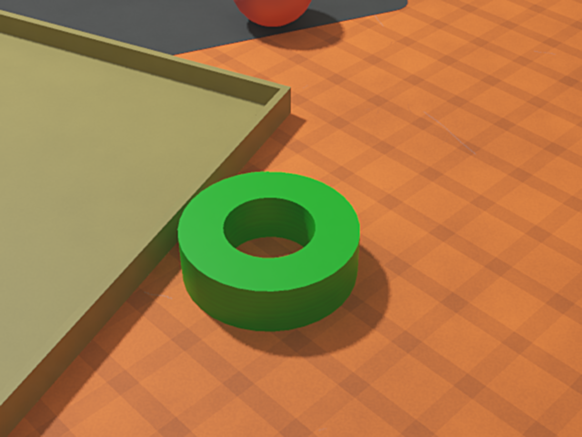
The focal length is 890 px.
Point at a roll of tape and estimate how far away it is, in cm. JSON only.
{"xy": [265, 281], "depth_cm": 28.5}
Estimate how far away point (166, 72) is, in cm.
40.8
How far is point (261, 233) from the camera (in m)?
0.33
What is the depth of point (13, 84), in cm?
40.5
